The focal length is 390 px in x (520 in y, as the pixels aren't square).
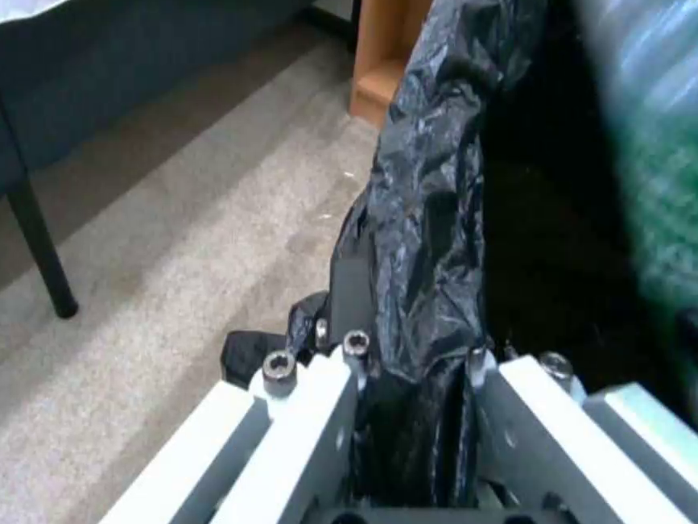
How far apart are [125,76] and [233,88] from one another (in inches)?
19.99

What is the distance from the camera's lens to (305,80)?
1.073m

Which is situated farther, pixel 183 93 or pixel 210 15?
pixel 183 93

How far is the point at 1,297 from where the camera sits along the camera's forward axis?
579 millimetres

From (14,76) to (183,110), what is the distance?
0.535 m

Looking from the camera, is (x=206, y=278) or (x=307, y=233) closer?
(x=206, y=278)

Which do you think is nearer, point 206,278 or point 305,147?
point 206,278

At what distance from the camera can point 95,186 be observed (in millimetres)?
732

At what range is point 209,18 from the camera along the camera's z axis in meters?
0.612

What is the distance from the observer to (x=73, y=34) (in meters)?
0.434

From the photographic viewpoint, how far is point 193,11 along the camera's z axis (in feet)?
1.891

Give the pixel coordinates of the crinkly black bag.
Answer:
(425, 204)

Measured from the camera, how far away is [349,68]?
3.773ft

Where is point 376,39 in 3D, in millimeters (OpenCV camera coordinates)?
(70, -420, 979)

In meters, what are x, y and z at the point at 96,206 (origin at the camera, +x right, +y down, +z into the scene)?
(-0.454, -0.075, 0.706)

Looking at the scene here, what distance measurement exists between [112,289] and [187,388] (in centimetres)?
19.1

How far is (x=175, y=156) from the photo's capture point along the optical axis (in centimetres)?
81.3

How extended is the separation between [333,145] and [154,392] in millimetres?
557
